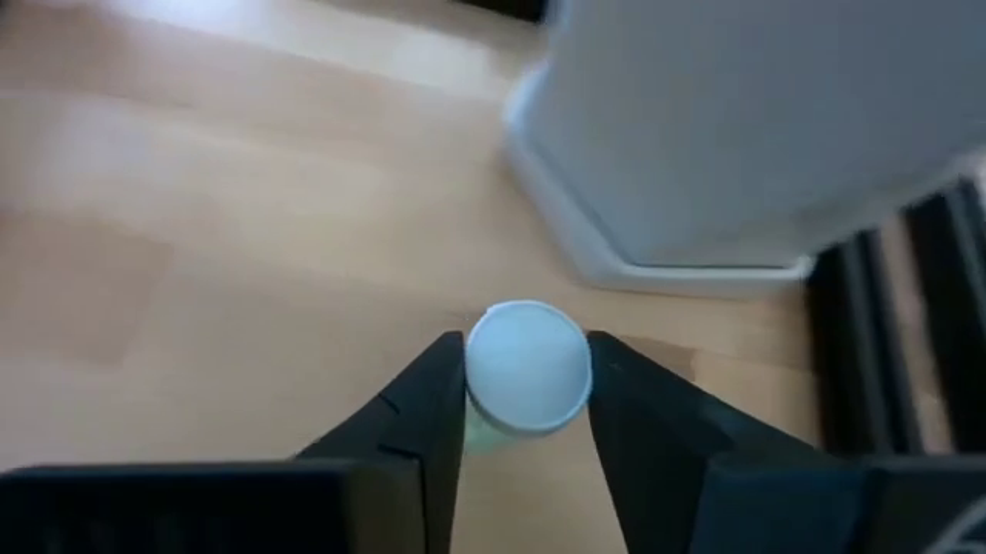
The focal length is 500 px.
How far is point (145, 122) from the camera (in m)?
0.18
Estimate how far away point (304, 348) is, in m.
0.16
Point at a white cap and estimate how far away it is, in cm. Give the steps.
Pixel: (529, 370)
Edge pixels: (528, 300), (528, 434)
Size in pixels = 434 − 300 = 134 px
Actual size ≈ 2.7 cm
Distance = focal length × actual size ÷ size in pixels = 500 × 2.7 ÷ 134 = 10.1 cm
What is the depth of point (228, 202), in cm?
17.3
